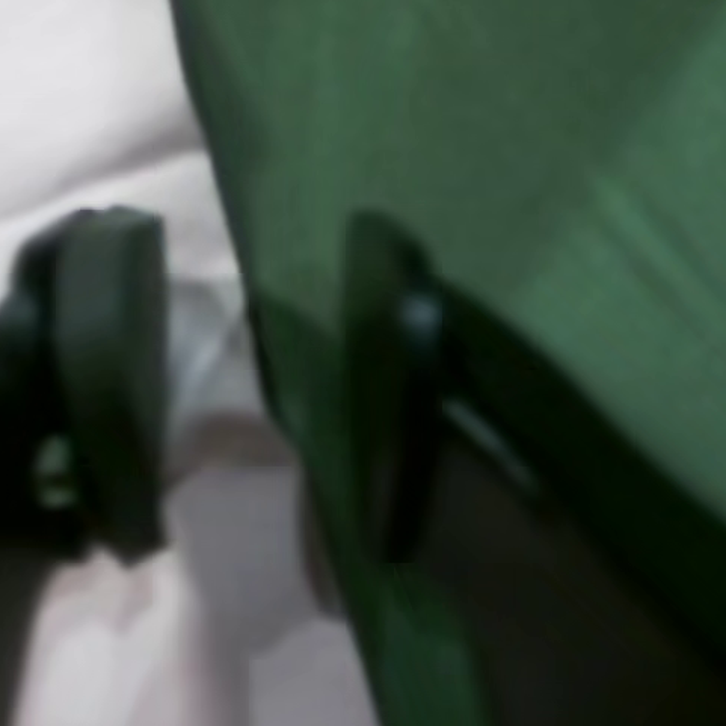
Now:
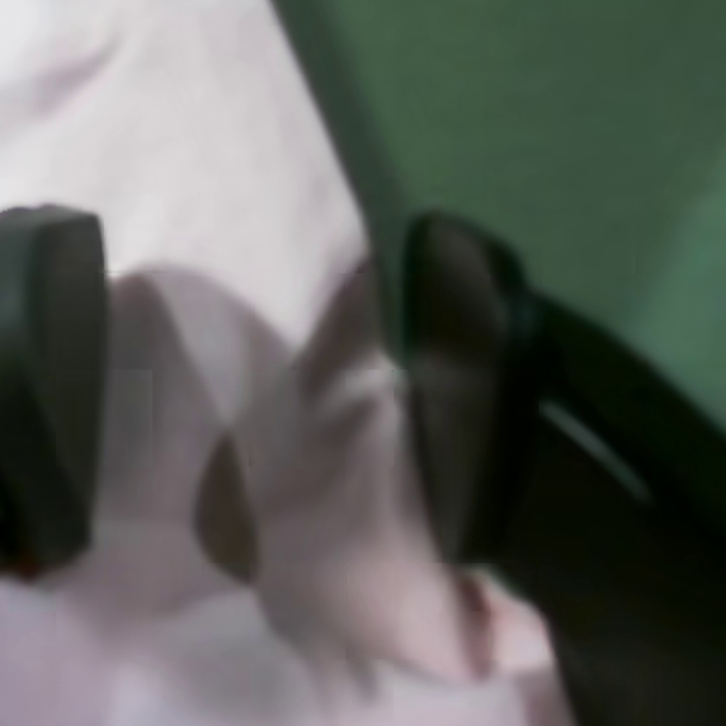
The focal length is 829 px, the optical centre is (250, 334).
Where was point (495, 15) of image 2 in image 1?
out of view
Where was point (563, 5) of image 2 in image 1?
out of view
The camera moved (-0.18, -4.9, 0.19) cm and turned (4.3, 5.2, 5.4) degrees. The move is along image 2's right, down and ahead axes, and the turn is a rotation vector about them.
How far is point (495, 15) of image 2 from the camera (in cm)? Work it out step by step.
Same point in image 1: out of view, so can't triangulate
Estimated depth ~ 13.1 cm
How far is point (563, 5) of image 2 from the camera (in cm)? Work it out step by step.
Same point in image 1: out of view, so can't triangulate
Estimated depth ~ 13.0 cm
